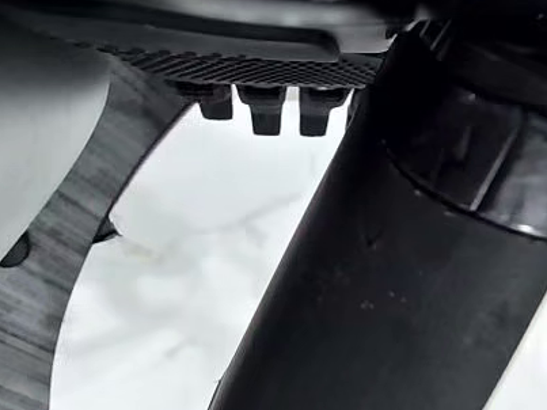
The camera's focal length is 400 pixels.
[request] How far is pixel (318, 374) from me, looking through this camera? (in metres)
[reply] Around 0.061 metres
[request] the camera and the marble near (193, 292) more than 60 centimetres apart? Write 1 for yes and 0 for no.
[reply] 0
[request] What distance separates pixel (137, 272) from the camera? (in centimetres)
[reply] Around 29.6 centimetres
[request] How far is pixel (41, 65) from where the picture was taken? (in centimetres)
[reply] Around 14.5 centimetres
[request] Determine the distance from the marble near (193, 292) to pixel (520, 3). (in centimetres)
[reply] Around 29.4 centimetres
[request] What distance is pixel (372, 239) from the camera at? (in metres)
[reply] Around 0.060 metres
